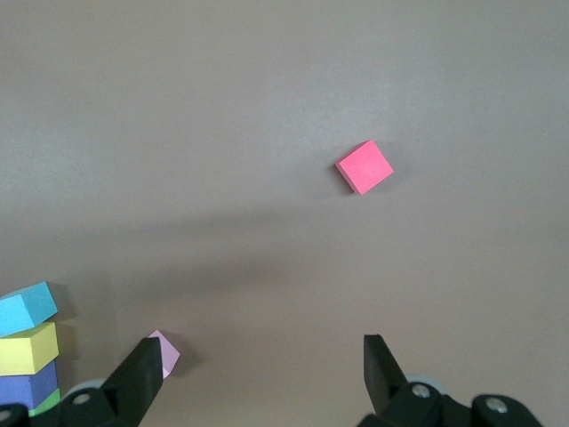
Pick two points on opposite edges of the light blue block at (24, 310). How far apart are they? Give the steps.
Physical size ~ 6.3 cm
Edges: (17, 290), (30, 327)
Size in pixels = sqrt((30 - 17)**2 + (327 - 290)**2) = 39 px
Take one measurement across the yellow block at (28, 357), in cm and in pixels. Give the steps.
Physical size ~ 6.9 cm
Edges: (25, 331), (31, 373)
Size in pixels = sqrt((31 - 25)**2 + (373 - 331)**2) = 42 px
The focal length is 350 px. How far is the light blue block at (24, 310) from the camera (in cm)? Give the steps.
Distance from the camera = focal length * physical size / size in pixels = 350 * 6.3 / 39 = 56.5 cm
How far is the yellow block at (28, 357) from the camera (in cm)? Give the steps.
Distance from the camera = focal length * physical size / size in pixels = 350 * 6.9 / 42 = 57.5 cm
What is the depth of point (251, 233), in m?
0.581
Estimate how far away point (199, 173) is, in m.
0.568
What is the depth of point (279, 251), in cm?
58.5
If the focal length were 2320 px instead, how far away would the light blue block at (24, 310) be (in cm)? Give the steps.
Distance from the camera = focal length * physical size / size in pixels = 2320 * 6.3 / 39 = 374.8 cm
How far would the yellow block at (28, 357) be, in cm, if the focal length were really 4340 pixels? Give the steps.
Distance from the camera = focal length * physical size / size in pixels = 4340 * 6.9 / 42 = 713.0 cm
